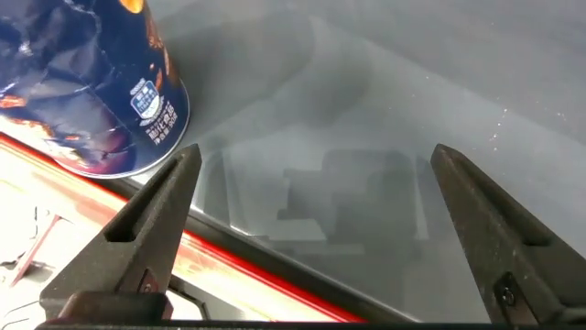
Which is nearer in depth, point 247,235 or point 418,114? I'd say point 247,235.
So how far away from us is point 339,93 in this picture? Close to 16.5 cm.
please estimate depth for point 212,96 Roughly 15.4 cm.
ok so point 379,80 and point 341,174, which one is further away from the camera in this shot The more distant is point 379,80.
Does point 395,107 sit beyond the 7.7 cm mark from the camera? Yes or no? Yes.
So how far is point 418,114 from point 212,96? Best guess: 11.3 cm.
